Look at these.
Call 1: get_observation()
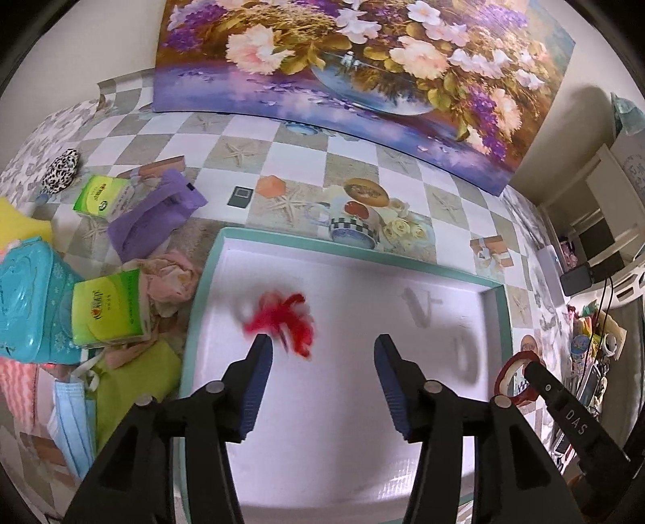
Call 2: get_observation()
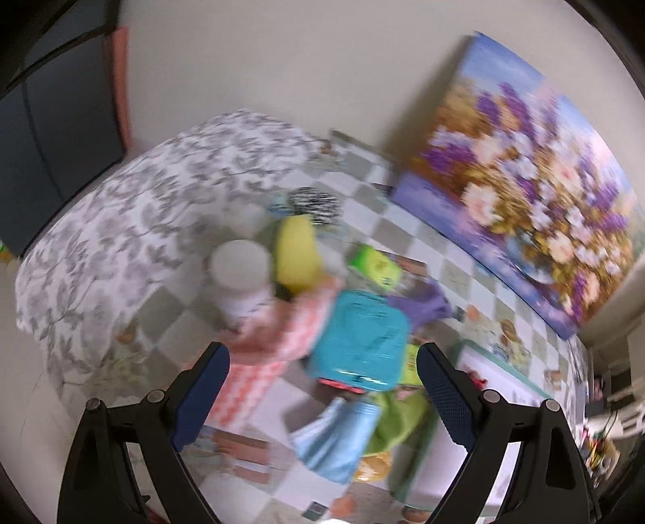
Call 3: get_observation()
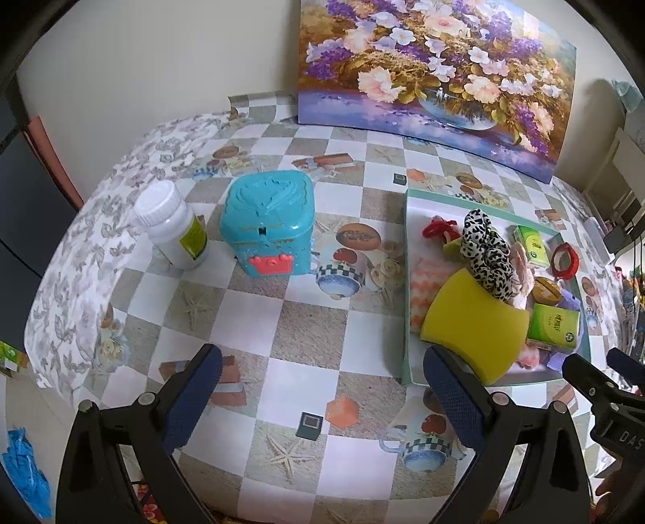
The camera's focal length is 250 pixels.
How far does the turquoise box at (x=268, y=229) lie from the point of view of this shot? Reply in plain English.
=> That's 19.1 centimetres.
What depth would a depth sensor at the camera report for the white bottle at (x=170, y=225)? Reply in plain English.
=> The depth is 21.2 centimetres.
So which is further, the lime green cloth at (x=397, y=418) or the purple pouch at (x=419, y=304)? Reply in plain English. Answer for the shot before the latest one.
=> Farther: the purple pouch
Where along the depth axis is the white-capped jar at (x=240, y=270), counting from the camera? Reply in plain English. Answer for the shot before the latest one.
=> Somewhere near 19.2 centimetres.
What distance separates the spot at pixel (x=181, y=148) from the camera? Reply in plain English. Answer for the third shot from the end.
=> The spot at pixel (x=181, y=148) sits about 23.1 centimetres away.
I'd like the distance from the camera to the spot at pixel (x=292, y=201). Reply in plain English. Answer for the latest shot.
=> Somewhere near 20.2 centimetres.
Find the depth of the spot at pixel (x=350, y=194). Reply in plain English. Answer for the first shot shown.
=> The spot at pixel (x=350, y=194) sits about 25.6 centimetres away.
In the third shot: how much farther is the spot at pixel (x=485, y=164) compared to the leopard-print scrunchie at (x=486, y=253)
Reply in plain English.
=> The spot at pixel (x=485, y=164) is farther by 17.2 centimetres.
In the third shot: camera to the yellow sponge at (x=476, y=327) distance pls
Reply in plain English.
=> Roughly 18.1 centimetres.
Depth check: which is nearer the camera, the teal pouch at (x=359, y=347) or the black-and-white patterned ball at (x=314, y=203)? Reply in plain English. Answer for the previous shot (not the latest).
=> The teal pouch is in front.
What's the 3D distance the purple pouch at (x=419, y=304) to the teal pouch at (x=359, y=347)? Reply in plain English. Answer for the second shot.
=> About 14.4 centimetres apart.
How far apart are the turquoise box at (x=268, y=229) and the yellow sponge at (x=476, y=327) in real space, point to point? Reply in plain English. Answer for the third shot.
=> It's about 19.4 centimetres.
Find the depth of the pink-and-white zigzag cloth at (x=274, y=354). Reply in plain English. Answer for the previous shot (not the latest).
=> That's 18.4 centimetres.
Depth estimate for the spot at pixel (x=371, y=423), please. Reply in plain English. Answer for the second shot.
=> It's about 20.3 centimetres away.
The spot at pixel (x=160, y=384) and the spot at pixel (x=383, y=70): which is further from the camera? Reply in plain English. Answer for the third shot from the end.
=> My answer is the spot at pixel (x=383, y=70).
